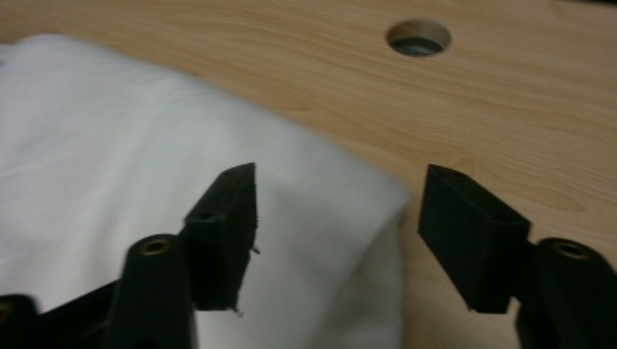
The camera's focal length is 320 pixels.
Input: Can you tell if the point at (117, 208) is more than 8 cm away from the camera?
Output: yes
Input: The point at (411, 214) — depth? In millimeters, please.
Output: around 172 mm
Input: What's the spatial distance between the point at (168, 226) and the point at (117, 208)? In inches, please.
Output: around 1.6 in
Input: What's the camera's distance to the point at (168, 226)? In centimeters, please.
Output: around 18.2 cm
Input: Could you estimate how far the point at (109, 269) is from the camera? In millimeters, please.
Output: around 172 mm
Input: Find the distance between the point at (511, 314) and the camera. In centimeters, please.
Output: around 14.1 cm
